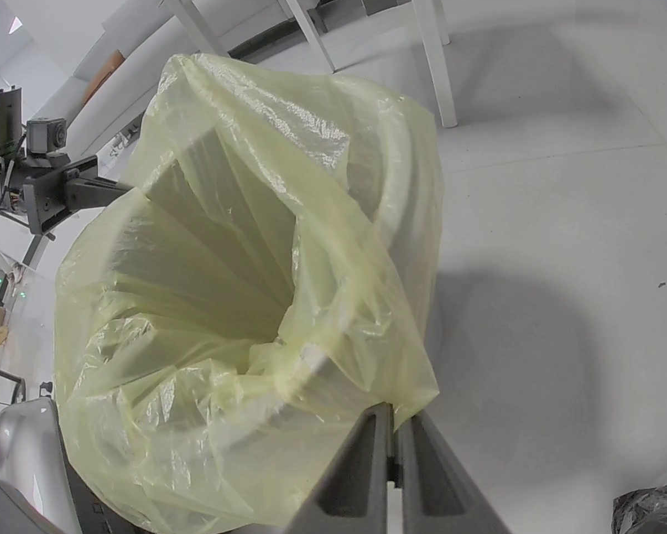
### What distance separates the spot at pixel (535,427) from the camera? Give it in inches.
8 inches.

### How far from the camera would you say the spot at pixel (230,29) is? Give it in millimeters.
997 millimeters.

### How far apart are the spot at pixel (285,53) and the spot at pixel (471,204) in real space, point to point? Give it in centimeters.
117 centimeters.

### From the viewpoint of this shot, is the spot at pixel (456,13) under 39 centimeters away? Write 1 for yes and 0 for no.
0

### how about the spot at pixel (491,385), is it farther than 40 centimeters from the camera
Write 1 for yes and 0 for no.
0

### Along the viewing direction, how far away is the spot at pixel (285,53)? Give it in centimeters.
106 centimeters.

